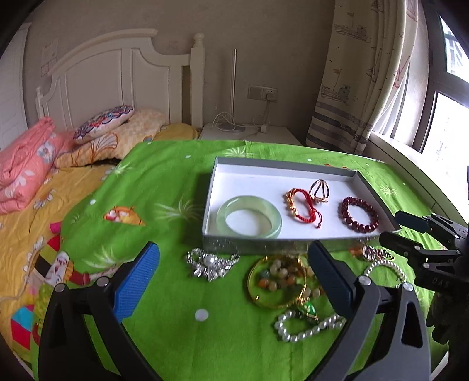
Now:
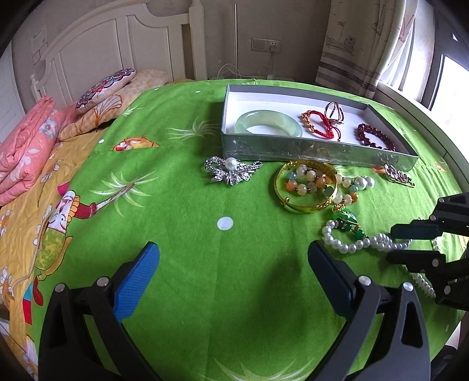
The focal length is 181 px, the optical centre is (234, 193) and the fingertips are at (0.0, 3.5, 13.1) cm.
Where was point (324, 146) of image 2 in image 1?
[300, 241]
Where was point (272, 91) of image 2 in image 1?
[260, 164]
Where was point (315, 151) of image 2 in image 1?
[292, 244]
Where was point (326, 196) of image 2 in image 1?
[295, 292]
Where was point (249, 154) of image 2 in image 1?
[228, 248]
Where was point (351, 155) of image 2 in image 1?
[328, 245]
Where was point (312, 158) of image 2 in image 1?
[288, 251]
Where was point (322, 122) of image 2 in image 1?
[306, 201]
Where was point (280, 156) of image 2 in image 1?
[257, 251]
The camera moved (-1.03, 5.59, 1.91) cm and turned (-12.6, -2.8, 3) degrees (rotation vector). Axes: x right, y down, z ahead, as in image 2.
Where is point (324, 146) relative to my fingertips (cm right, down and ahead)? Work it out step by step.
Same point in image 1: (300, 241)
Lens distortion: too large to triangulate
Depth ≈ 16.0 cm
Right of the camera ≈ 8.9 cm
Down from the camera ≈ -4.6 cm
From the fingertips = (right, down, depth) - fingertips = (8.9, -4.6, 16.0) - (0.0, 3.5, 13.1) = (8.9, -8.1, 2.9) cm
Would the fingertips close on that exact spot? no
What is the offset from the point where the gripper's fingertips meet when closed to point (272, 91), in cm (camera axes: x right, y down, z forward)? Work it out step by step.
Same point in image 1: (260, 164)
Lens distortion: too large to triangulate
Depth ≈ 26.9 cm
Right of the camera ≈ 6.6 cm
Down from the camera ≈ -17.5 cm
From the fingertips = (right, down, depth) - fingertips = (6.6, -17.5, 26.9) - (0.0, 3.5, 13.1) = (6.6, -21.0, 13.8) cm
Would the fingertips close on that exact spot? no
